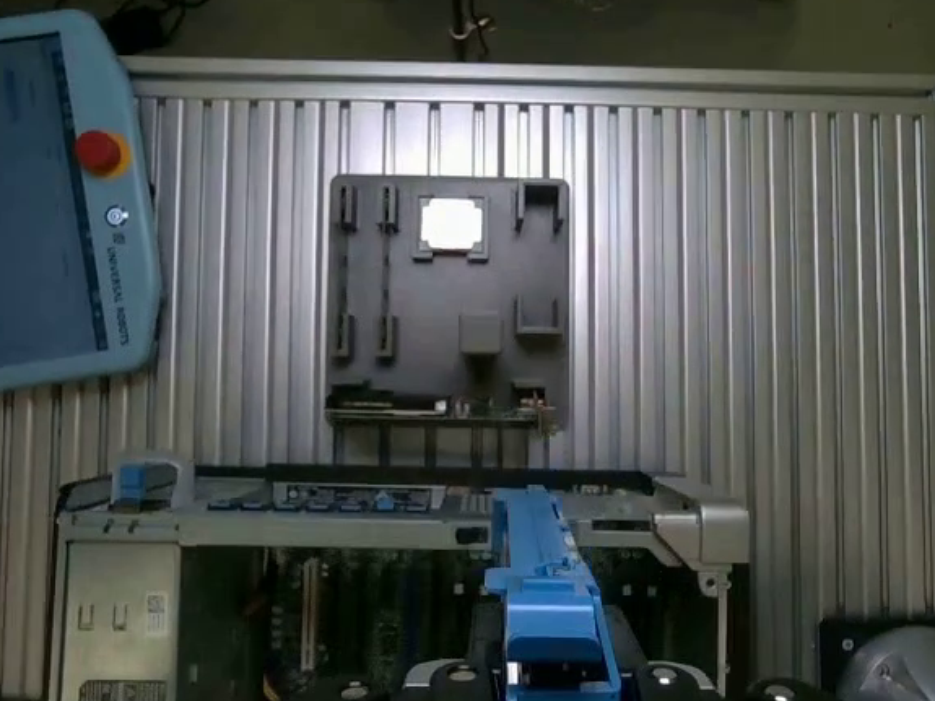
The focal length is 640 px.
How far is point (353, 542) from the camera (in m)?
0.375
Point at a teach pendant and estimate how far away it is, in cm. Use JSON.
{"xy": [43, 205], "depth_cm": 51.5}
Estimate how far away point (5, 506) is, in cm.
54.0
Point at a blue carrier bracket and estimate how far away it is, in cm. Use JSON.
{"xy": [547, 620], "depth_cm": 10.6}
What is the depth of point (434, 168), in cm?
56.0
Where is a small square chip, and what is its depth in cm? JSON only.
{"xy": [451, 222], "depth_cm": 53.5}
